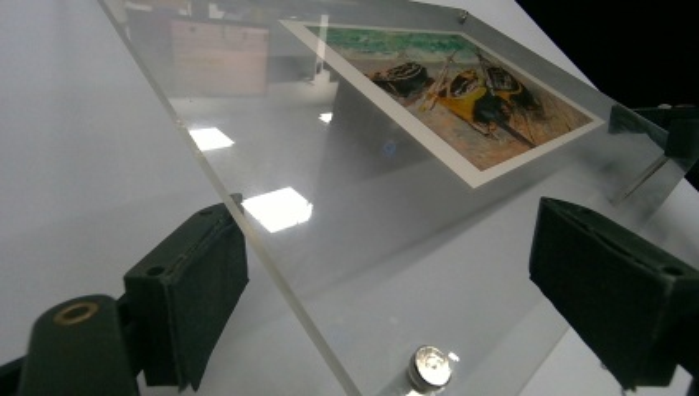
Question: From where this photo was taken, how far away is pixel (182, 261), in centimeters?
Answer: 6.1

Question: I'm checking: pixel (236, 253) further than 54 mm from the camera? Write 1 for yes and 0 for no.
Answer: 1

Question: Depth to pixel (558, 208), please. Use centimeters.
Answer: 8.3

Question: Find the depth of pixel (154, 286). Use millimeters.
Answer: 55

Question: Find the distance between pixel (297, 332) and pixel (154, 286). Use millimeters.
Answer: 81

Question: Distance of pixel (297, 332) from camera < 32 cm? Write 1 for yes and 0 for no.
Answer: 1

